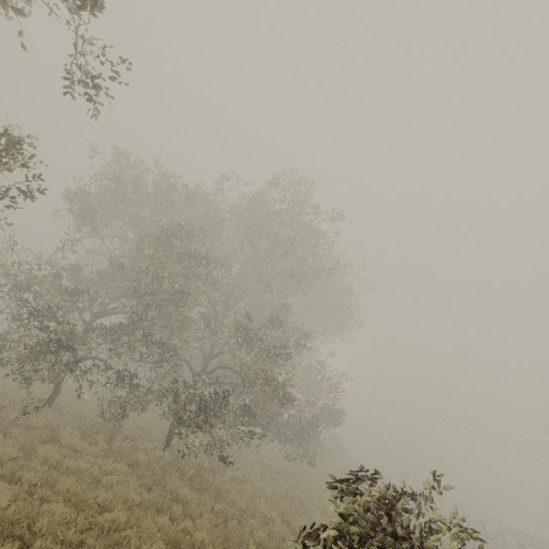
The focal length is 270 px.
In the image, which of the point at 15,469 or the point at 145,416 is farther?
the point at 145,416

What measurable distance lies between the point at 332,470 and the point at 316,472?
69.3 inches

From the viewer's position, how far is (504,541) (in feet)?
79.5

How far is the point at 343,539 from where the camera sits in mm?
5176

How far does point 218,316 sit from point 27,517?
11.8 metres

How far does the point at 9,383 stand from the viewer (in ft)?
54.7

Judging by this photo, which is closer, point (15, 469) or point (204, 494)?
point (15, 469)

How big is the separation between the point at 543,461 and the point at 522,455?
4.30m

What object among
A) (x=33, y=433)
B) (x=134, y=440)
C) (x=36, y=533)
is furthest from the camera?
(x=134, y=440)

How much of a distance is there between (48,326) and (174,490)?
7.57 meters

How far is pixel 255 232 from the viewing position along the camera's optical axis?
628 inches

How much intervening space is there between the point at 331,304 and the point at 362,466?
63.9 ft

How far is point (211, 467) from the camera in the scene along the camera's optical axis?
1375 centimetres

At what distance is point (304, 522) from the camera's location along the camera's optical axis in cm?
1144

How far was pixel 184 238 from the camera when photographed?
13.2 meters

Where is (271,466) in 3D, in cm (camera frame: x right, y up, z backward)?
(-20, -1272, -1822)

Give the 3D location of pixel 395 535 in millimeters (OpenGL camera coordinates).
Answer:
(1880, -4074, -4281)

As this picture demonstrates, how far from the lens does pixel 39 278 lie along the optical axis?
12.9 metres

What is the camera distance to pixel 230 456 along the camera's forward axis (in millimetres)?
16750

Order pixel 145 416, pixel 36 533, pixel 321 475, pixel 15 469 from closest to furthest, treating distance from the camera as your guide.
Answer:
pixel 36 533 → pixel 15 469 → pixel 145 416 → pixel 321 475

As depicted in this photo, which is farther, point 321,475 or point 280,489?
point 321,475
